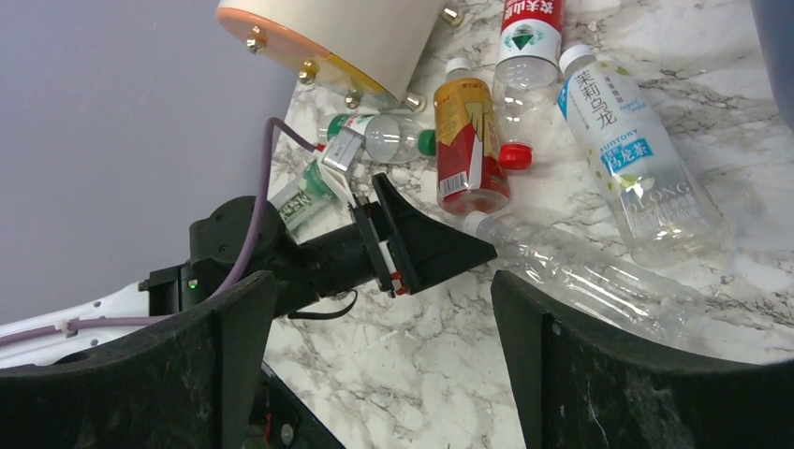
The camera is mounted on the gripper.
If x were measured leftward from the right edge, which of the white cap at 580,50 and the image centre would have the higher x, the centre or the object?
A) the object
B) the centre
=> B) the centre
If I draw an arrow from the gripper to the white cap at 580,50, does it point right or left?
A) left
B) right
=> B) right
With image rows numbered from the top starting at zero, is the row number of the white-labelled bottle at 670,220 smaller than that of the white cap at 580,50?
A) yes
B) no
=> B) no
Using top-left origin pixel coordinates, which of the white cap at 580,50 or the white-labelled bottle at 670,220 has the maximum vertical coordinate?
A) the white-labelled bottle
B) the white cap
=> A) the white-labelled bottle
